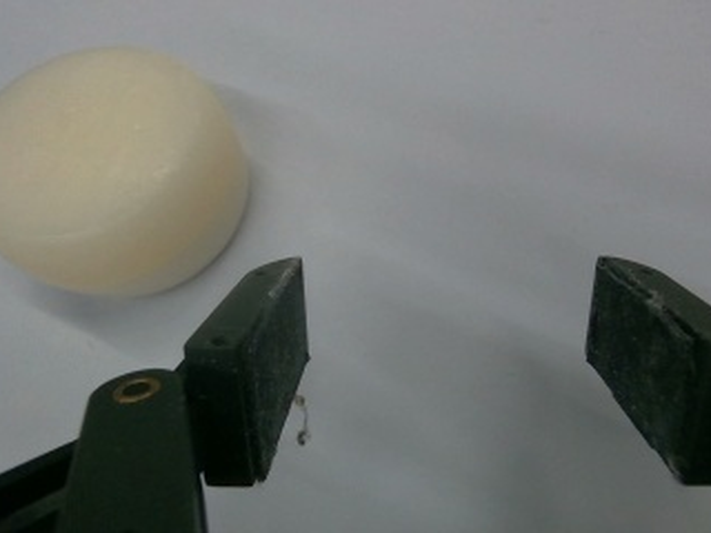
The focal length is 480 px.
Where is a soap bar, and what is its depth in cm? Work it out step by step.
Location: (101, 169)
Edges: (14, 81), (203, 269)
Size in pixels = √((203 − 14)² + (269 − 81)²) = 267 px
Real size ≈ 6.7 cm
Depth = focal length × real size ÷ size in pixels = 480 × 6.7 ÷ 267 = 12.0 cm
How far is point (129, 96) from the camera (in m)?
0.119
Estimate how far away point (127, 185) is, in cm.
11.0
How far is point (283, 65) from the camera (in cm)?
16.5
